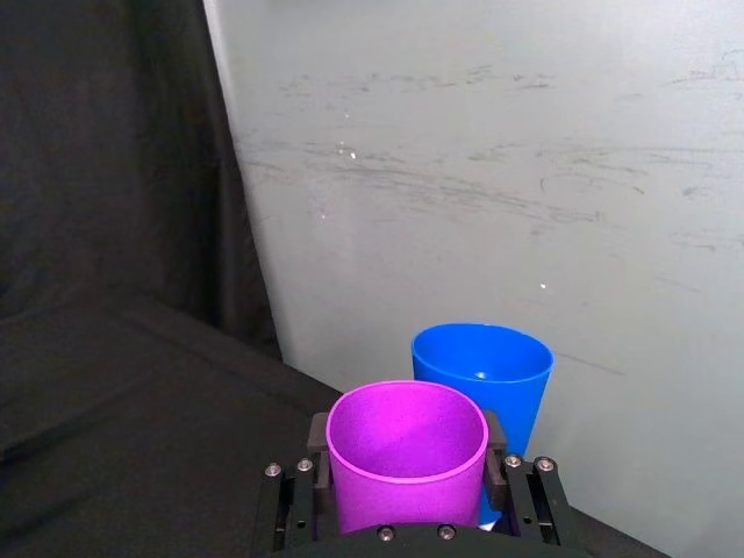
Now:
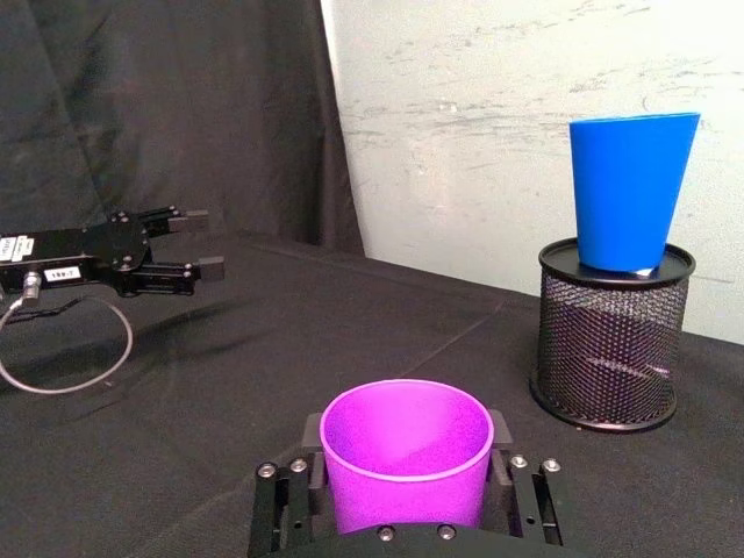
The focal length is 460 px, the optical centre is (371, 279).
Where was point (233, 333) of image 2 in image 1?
[46, 495]
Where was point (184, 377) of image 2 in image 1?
out of view
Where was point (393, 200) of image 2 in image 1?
[296, 240]
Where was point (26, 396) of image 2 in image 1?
out of view
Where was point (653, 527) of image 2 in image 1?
out of view
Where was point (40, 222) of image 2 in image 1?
out of view
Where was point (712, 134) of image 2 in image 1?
[606, 227]
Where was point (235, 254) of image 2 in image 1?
[98, 328]
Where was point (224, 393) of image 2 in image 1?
out of view
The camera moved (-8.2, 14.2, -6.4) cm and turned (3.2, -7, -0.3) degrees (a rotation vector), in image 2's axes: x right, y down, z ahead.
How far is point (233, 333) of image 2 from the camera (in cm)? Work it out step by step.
In image 1: (46, 495)
Lens distortion: small
Corrected for the turn = (46, 495) rotated by (-3.2, 7, 0.3) degrees = (116, 508)
Disparity in y = 508 - 333 = 175 px
Pixels from centre = 508 - 279 = 229 px
Depth = (focal length × move down - pixels from centre × move ahead) / disparity = (460 × 14.2 - 229 × (-6.4)) / 175 = (6532 - (-1465.6)) / 175 = 7997.6 / 175 = 45.7 cm
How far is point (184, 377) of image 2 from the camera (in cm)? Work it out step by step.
In image 1: out of view, so can't triangulate
Depth by eye ≈ 37.8 cm
